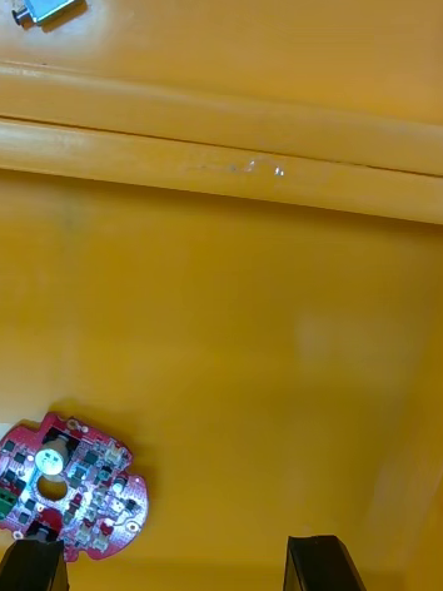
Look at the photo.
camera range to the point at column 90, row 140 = 154 millimetres
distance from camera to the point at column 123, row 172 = 158 millimetres
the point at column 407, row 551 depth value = 308 millimetres
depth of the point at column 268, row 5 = 206 millimetres
